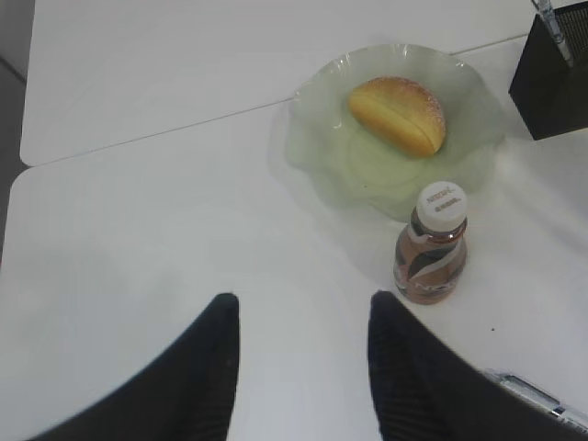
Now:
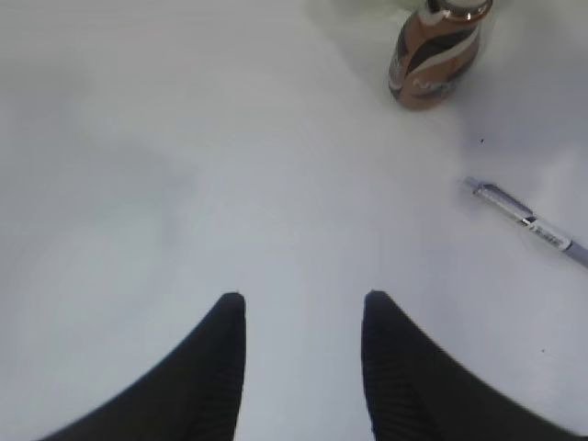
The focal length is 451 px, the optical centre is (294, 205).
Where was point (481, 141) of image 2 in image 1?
[492, 329]
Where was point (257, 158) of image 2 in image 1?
[280, 361]
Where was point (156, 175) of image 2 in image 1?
hidden
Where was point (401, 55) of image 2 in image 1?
[401, 264]
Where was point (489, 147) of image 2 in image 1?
[501, 336]
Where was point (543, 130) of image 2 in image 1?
[548, 316]
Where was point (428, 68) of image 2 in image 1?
[425, 274]
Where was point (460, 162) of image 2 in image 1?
[476, 353]
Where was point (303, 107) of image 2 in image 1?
[320, 309]
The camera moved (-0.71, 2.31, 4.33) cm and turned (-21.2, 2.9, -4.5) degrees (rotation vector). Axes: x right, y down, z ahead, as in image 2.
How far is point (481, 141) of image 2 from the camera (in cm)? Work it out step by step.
Match in image 1: (492, 329)
Lens distortion: small
Without the rotation = (492, 329) rotated by (21.2, -2.9, 4.5) degrees = (455, 172)
Parallax in y = 172 − 141 = 31 px
Pixels from centre = 172 − 205 = -33 px
Depth = (focal length × move down − pixels from centre × move ahead) ÷ parallax = (451 × 2.31 − (-33) × 4.33) ÷ 31 = (1041.81 − (-142.89)) ÷ 31 = 1184.7 ÷ 31 = 38.2 cm
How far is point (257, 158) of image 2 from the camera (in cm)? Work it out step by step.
Match in image 1: (280, 361)
Lens distortion: small
Without the rotation = (280, 361) rotated by (21.2, -2.9, 4.5) degrees = (253, 186)
Parallax in y = 186 − 158 = 28 px
Pixels from centre = 186 − 205 = -19 px
Depth = (focal length × move down − pixels from centre × move ahead) ÷ parallax = (451 × 2.31 − (-19) × 4.33) ÷ 28 = (1041.81 − (-82.27)) ÷ 28 = 1124.08 ÷ 28 = 40.1 cm
